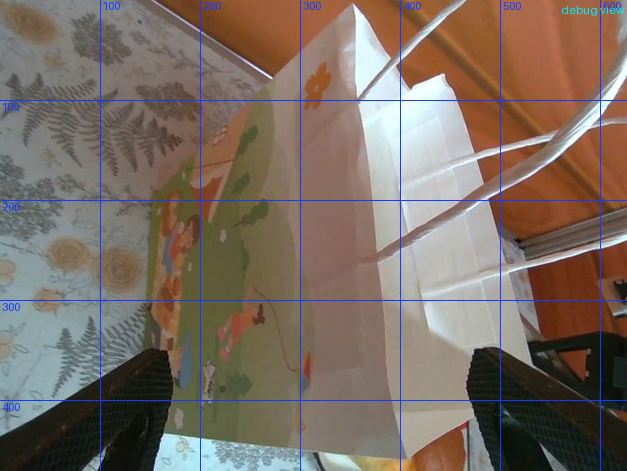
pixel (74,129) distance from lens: 35.2 centimetres
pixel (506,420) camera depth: 8.1 centimetres
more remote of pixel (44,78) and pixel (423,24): Pixel (423,24)
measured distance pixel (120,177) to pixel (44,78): 11.2 centimetres
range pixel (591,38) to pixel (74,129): 62.4 centimetres
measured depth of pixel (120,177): 36.3 centimetres
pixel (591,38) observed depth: 49.5 centimetres
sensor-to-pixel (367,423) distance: 12.7 centimetres
